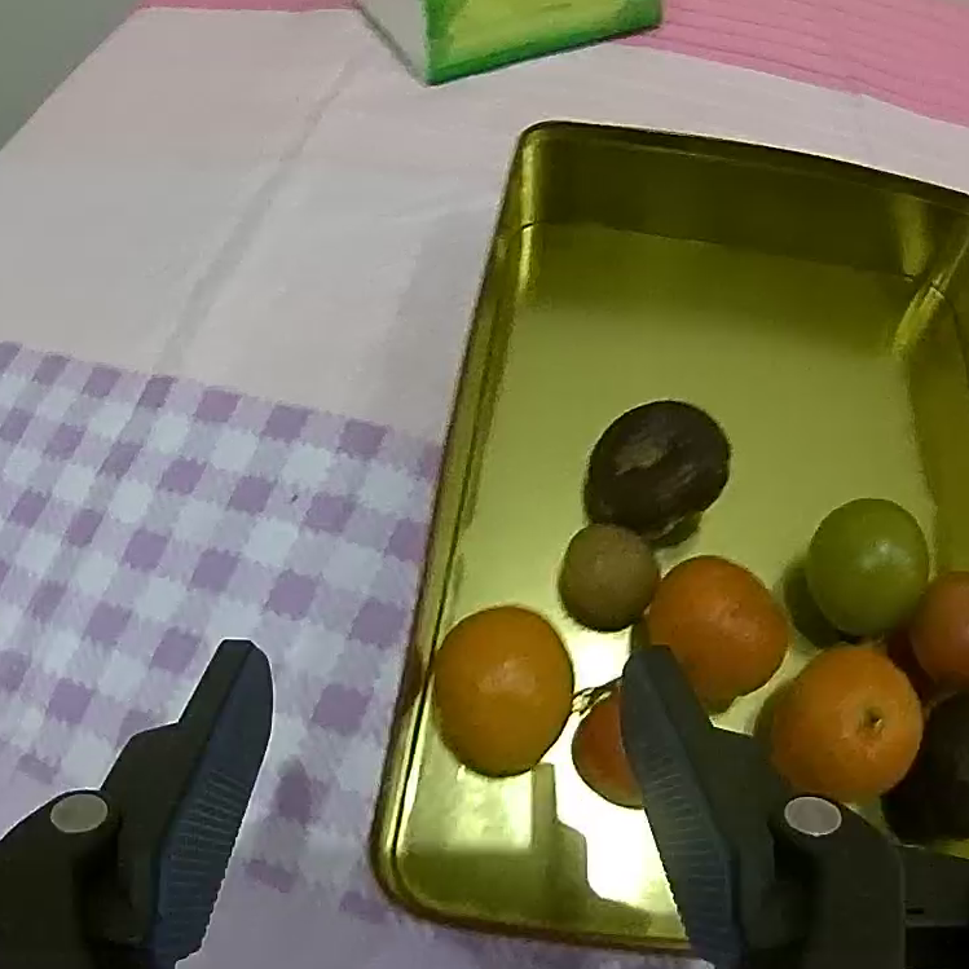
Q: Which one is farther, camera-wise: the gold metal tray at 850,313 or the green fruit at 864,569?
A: The gold metal tray
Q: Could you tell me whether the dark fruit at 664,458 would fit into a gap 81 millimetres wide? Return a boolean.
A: True
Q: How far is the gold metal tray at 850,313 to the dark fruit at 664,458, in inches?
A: 4.5 inches
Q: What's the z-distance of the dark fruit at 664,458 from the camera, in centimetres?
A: 20.6 centimetres
